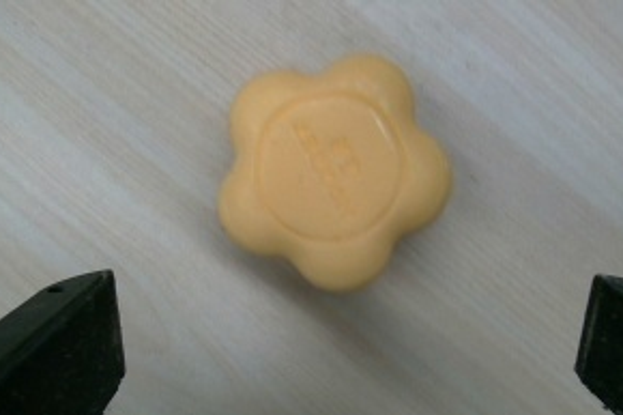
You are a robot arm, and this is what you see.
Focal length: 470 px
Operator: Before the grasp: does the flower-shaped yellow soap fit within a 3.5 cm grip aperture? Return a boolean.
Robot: False
